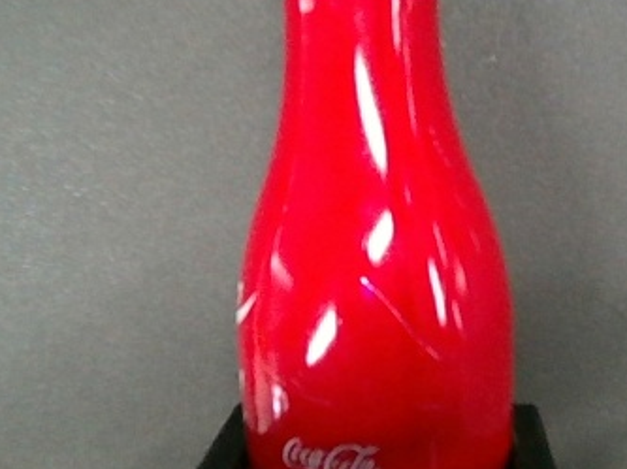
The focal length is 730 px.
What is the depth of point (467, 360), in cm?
11.8
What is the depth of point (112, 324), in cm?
17.4
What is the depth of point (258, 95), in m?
0.17
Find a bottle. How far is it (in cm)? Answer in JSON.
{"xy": [373, 294], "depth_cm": 11.3}
